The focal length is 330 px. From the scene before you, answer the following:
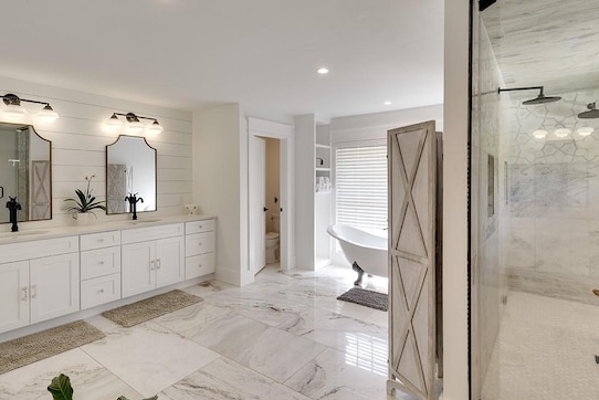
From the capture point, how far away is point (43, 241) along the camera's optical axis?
127 inches

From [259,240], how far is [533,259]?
398 centimetres

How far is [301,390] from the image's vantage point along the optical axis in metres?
2.33

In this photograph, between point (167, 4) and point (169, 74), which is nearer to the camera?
point (167, 4)

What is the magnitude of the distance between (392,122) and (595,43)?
11.1 ft

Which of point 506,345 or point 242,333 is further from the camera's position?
point 242,333

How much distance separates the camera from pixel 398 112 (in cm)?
494

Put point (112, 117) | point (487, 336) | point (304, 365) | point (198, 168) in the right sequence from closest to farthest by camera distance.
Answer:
point (487, 336) → point (304, 365) → point (112, 117) → point (198, 168)

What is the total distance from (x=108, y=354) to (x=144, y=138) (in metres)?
2.75

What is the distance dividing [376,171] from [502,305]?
3325mm

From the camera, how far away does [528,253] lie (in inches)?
78.8

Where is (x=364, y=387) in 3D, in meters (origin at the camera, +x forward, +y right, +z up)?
(2.35, 0.46, -1.33)

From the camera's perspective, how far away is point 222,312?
3.74 metres

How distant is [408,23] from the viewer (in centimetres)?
221

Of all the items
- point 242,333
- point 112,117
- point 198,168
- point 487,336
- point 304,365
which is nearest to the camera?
point 487,336

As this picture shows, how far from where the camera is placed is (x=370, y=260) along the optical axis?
169 inches

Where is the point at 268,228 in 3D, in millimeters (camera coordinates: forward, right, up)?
(6439, -596, -542)

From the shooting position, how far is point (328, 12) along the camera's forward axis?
82.1 inches

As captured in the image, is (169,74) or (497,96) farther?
(169,74)

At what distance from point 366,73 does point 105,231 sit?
319 cm

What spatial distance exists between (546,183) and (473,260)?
589 millimetres

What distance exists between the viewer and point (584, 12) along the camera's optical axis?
64.8 inches

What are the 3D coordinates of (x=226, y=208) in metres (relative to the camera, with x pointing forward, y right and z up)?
(4.73, -1.02, -0.12)
